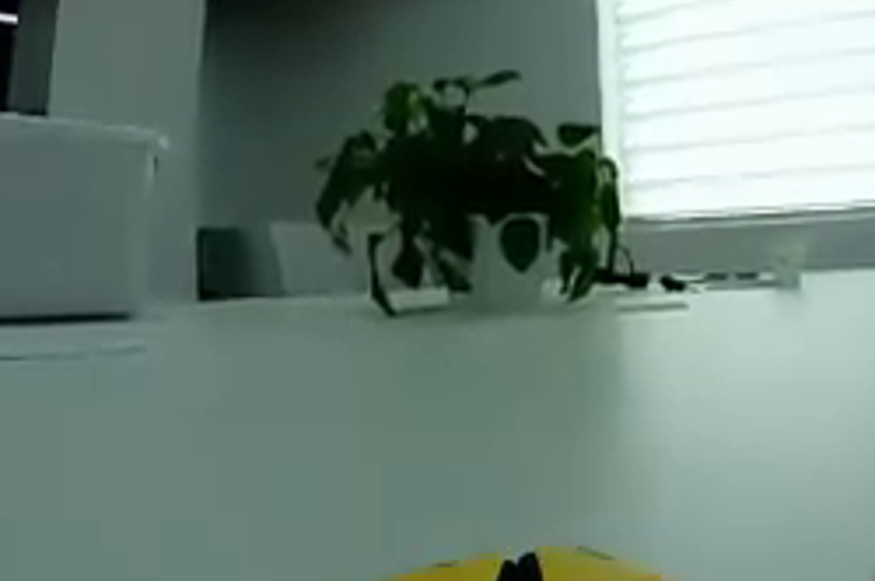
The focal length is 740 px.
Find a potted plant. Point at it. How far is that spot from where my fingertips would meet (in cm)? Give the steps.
Where the fingertips would meet: pixel (504, 481), depth ≈ 12.4 cm
Potted plant: pixel (488, 201), depth ≈ 96.8 cm
Ahead = object depth - fingertip depth = 96.8 - 12.4 = 84.4 cm
Right of the fingertips ≈ -3.8 cm
Down from the fingertips ≈ -4.6 cm
Straight-line distance = √(ahead² + right² + down²) = √(84.4² + (-3.8)² + (-4.6)²) = 84.6 cm
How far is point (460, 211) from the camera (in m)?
0.984
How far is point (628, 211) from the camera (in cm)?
285.5
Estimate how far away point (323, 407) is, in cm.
38.0
